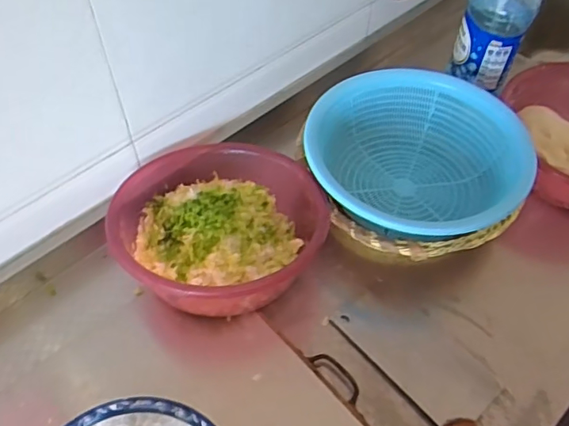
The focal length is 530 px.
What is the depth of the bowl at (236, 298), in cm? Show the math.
Edge pixels: (104, 229), (329, 229)
Actual size ~ 27.7 cm
Apparent size = 329 - 104 = 225 px
Depth = focal length * actual size / apparent size = 530 * 27.7 / 225 = 65.2 cm
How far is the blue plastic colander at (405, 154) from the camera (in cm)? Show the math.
Edge pixels: (304, 154), (536, 154)
Actual size ~ 31.3 cm
Apparent size = 536 - 304 = 232 px
Depth = focal length * actual size / apparent size = 530 * 31.3 / 232 = 71.5 cm
